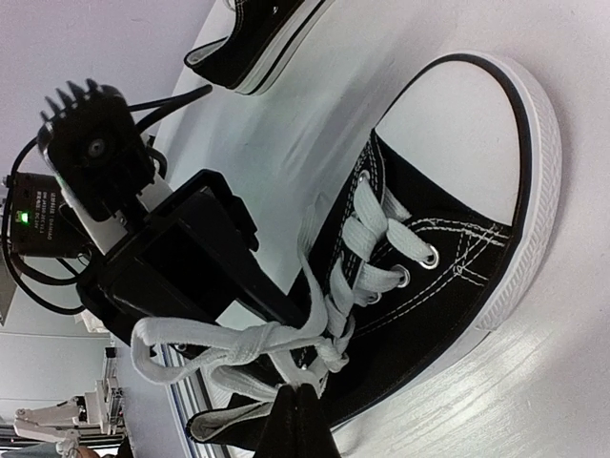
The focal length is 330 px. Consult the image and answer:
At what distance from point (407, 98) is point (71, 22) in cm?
58.3

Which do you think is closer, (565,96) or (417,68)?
(565,96)

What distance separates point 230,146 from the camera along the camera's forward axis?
1.039 feet

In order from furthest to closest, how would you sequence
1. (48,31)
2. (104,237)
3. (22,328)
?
(22,328)
(48,31)
(104,237)

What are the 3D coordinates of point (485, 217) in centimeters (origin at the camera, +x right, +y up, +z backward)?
(5.9, 0.4, -9.2)

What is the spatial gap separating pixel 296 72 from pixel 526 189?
0.669ft

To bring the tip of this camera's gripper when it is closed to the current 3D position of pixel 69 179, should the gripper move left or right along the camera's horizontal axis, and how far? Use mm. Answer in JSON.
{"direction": "left", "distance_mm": 83}

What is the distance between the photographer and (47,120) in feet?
0.28

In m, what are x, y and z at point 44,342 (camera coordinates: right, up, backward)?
(-1.345, -0.597, -1.309)

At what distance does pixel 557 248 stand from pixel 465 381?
68 millimetres

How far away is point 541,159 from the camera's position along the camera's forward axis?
0.270ft

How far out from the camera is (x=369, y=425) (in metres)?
0.15

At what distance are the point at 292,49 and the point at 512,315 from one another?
243 millimetres

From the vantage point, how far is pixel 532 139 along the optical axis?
8.2 centimetres

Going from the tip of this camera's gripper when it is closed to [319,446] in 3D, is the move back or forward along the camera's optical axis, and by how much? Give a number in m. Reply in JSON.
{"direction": "back", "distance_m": 0.032}

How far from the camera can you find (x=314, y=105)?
0.724 feet

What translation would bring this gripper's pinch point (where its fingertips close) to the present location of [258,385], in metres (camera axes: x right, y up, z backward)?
(-0.017, -0.009, -0.023)

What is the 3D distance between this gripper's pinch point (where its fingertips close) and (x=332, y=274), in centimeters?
5.0

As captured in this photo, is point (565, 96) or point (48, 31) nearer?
point (565, 96)

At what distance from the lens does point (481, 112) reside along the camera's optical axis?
0.298ft

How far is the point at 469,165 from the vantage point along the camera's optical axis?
3.74 inches

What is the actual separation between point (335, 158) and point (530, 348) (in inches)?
5.87

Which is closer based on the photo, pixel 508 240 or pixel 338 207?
pixel 508 240

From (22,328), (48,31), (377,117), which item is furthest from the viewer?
(22,328)

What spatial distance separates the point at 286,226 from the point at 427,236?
135mm

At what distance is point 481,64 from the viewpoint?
0.09m

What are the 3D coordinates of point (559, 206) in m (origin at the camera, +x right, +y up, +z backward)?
(0.100, 0.009, -0.099)
